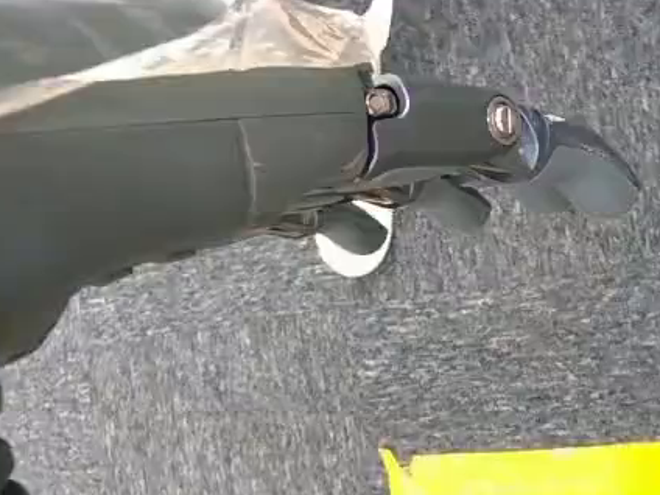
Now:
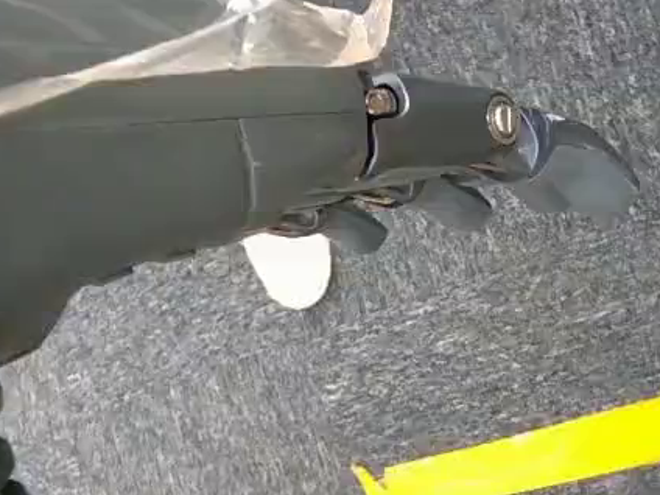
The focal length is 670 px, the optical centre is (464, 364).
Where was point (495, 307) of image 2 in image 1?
[561, 313]
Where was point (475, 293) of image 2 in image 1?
[541, 294]
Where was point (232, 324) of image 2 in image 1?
[275, 278]
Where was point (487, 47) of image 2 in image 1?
[601, 35]
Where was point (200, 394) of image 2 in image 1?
[228, 343]
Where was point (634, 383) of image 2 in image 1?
out of view
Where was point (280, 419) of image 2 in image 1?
[310, 385]
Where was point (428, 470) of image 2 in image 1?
[459, 467]
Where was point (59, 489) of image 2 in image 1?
[66, 413]
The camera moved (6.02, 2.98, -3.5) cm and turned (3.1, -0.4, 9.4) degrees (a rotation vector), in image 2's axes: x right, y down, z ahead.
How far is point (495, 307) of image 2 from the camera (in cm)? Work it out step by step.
Same point in image 1: (561, 313)
Lens distortion: small
Corrected for the turn = (561, 313) rotated by (-3.1, 0.4, -9.4) degrees = (559, 334)
Shift in x = 559 − 495 = 64 px
Pixels from centre = 559 − 464 = 95 px
Depth = (focal length × move right − pixels from centre × move ahead) ÷ shift = (670 × 6.02 − 95 × (-3.5)) ÷ 64 = (4033.4 − (-332.5)) ÷ 64 = 4365.9 ÷ 64 = 68.2 cm
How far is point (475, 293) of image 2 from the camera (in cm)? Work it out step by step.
Same point in image 1: (541, 294)
Lens distortion: small
Corrected for the turn = (541, 294) rotated by (-3.1, 0.4, -9.4) degrees = (536, 318)
Shift in x = 536 − 475 = 61 px
Pixels from centre = 536 − 464 = 72 px
Depth = (focal length × move right − pixels from centre × move ahead) ÷ shift = (670 × 6.02 − 72 × (-3.5)) ÷ 61 = (4033.4 − (-252)) ÷ 61 = 4285.4 ÷ 61 = 70.3 cm
